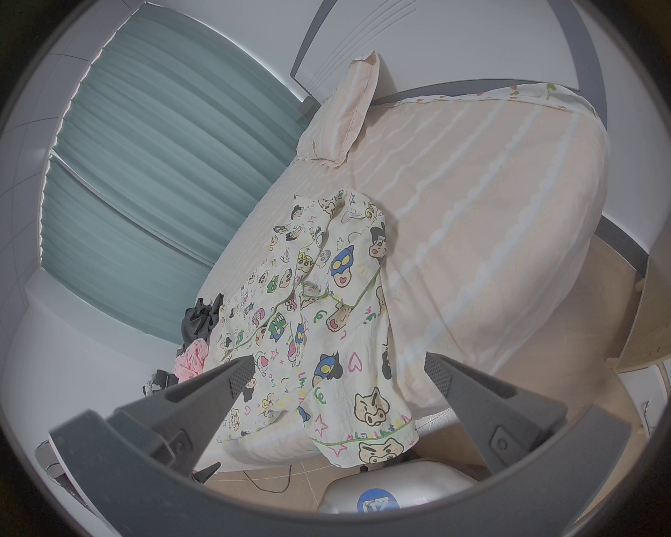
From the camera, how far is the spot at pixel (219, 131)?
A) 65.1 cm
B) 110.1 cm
B)
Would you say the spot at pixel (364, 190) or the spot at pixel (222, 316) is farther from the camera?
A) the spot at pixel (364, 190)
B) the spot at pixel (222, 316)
B)
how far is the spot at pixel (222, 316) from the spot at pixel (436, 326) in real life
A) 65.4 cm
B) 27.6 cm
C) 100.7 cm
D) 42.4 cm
A)
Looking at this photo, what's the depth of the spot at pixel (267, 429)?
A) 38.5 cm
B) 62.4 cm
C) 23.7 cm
C)
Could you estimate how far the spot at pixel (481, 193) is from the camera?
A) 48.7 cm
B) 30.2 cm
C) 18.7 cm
C)
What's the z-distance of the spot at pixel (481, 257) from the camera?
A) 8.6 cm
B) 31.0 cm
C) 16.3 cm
C)
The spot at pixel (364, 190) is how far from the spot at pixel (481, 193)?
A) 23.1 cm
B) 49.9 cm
A)
